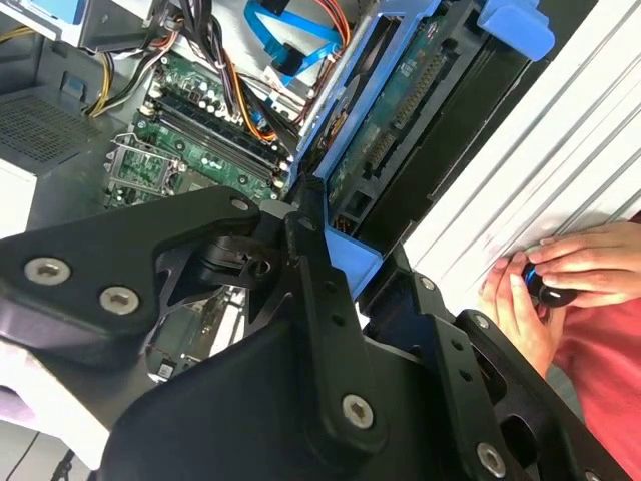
I need the actual distance from the surface at (107, 25) to the surface at (107, 375), not the on-screen one. (Unit: mm) Number only. -> 284
How far does the camera sit from the surface at (53, 296) in mm? Number only. -> 61
What distance separates the surface at (177, 343) from the surface at (30, 45) in mm? Number only. -> 327
In three-dimensional space, how far apart are the surface at (53, 296) and the surface at (521, 209) in mm? Number only. -> 492
Which one is more in the foreground, the surface at (107, 25) or the surface at (521, 209)? -> surface at (107, 25)
Which is the more faraway one, the surface at (570, 58) or the surface at (107, 375)? -> surface at (570, 58)
